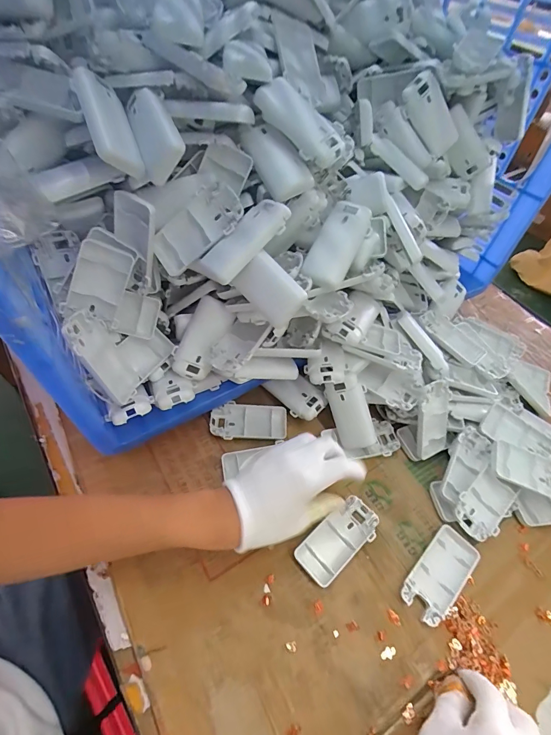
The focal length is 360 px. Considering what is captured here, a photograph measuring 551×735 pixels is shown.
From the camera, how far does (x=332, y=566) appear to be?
14.63 inches

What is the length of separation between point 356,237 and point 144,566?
399 millimetres

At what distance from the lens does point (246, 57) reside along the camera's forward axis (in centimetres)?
31.5

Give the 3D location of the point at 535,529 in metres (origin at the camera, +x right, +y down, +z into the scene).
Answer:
(0.298, 0.186, 0.418)

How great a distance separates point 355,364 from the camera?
43.9cm

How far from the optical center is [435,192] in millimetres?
473

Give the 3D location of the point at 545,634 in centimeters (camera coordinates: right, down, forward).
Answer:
(26.8, 26.4, 36.1)

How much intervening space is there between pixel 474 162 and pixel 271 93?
0.32 meters

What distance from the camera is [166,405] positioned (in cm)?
39.8

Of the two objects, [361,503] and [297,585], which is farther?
[361,503]

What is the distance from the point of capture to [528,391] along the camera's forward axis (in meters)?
0.51

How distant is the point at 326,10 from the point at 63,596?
0.75 meters

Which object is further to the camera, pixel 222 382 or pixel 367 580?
pixel 222 382

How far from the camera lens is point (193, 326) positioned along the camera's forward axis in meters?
0.41

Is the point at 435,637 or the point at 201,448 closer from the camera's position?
the point at 435,637

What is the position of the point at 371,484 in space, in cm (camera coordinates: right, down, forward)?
(11.5, 14.0, 43.6)

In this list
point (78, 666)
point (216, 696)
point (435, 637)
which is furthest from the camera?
point (78, 666)

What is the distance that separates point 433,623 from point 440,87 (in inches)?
23.25

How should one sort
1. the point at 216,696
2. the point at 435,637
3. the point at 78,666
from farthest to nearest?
the point at 78,666
the point at 435,637
the point at 216,696

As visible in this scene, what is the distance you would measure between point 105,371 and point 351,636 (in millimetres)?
357

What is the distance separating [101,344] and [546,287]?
6.157ft

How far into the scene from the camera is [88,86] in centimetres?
32.2

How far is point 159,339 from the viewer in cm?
41.9
